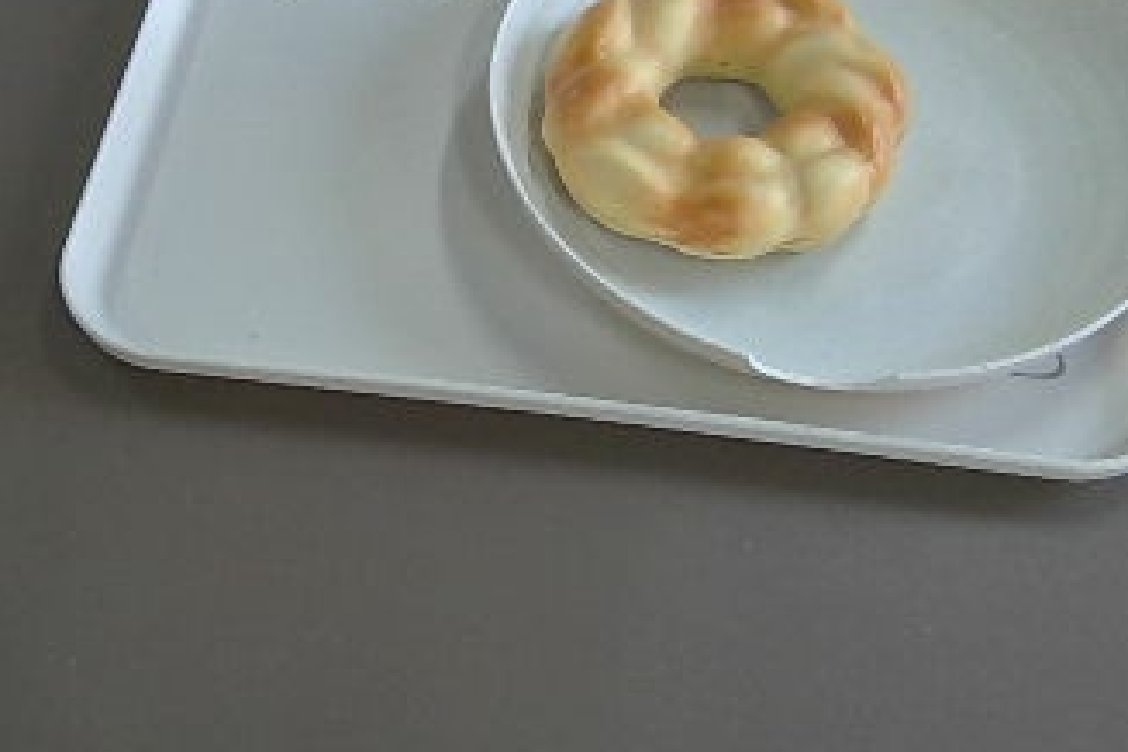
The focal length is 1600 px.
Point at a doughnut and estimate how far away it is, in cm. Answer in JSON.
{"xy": [798, 184], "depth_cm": 43.5}
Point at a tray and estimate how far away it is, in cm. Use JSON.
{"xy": [298, 219], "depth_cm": 47.2}
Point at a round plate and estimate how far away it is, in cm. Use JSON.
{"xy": [1043, 194], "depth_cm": 45.9}
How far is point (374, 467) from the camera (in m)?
0.426
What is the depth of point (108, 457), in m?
0.431
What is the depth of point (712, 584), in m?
0.403
